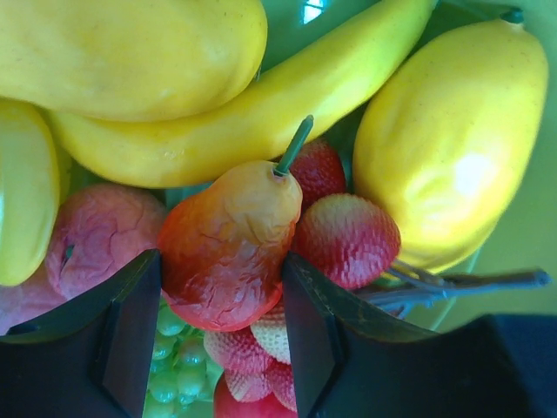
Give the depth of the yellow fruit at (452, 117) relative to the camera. 4.8 in
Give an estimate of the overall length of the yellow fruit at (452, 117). 3.6 in
